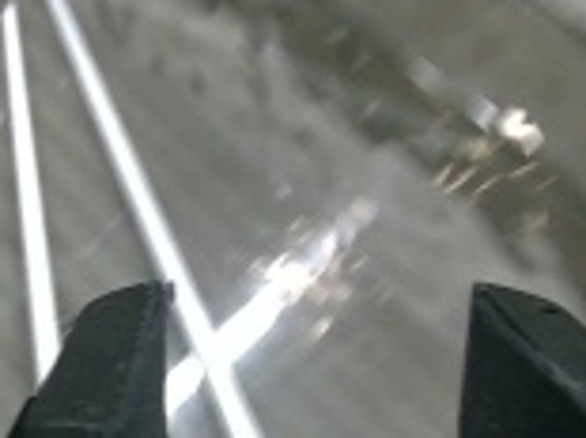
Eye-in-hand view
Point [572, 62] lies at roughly 284 mm from the camera.
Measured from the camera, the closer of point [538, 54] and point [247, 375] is point [247, 375].
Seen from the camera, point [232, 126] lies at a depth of 255 mm.
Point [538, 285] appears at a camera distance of 237 mm.
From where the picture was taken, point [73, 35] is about 268 mm away.
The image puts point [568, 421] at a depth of 75 mm.
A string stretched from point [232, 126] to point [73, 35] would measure 62 mm.
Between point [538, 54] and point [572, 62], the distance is 11 mm.
